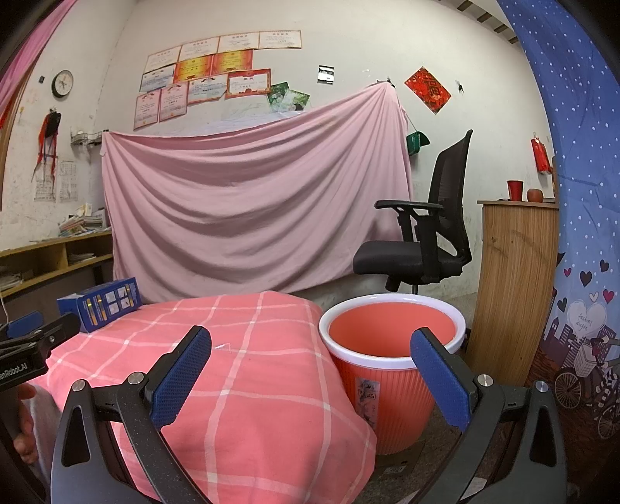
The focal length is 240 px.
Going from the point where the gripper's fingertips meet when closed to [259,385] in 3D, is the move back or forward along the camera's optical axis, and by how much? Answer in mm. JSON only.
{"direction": "forward", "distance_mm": 85}

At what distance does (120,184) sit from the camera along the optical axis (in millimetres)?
989

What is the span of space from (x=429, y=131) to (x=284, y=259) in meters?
1.250

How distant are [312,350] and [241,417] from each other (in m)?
0.153

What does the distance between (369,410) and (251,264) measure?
38.98 inches

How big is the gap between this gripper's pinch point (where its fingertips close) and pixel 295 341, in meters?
0.202

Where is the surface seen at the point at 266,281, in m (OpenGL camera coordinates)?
(-0.218, -0.115, -1.237)

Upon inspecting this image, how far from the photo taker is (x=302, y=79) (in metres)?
1.117

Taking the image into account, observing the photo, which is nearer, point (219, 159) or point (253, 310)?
point (253, 310)

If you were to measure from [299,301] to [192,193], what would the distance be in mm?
945

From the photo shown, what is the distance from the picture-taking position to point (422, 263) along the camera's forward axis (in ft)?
2.282

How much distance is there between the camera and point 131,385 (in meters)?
0.055

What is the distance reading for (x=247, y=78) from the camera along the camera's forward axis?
107.5 centimetres

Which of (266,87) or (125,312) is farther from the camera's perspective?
(266,87)

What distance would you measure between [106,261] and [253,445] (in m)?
1.359

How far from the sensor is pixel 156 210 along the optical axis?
1.073 meters

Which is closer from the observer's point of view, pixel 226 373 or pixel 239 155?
pixel 226 373

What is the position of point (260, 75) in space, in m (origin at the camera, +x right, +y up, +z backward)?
(-0.284, 1.092, -1.081)

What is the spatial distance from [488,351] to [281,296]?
77.9 cm

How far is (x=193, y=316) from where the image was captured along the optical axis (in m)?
0.429

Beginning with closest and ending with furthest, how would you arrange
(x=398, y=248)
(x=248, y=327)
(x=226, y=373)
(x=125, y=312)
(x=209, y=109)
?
(x=226, y=373) → (x=248, y=327) → (x=125, y=312) → (x=398, y=248) → (x=209, y=109)

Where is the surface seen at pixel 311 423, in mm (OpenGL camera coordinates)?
(3, -144, -172)

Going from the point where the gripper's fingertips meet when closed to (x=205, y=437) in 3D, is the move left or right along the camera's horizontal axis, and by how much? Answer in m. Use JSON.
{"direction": "left", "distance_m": 0.080}

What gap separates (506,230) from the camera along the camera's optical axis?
0.564 meters

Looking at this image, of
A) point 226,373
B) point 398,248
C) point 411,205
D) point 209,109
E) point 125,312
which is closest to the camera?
point 226,373

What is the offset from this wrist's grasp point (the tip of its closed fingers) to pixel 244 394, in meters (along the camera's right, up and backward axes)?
(-0.062, -0.093, -0.066)

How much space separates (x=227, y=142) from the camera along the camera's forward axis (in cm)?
109.8
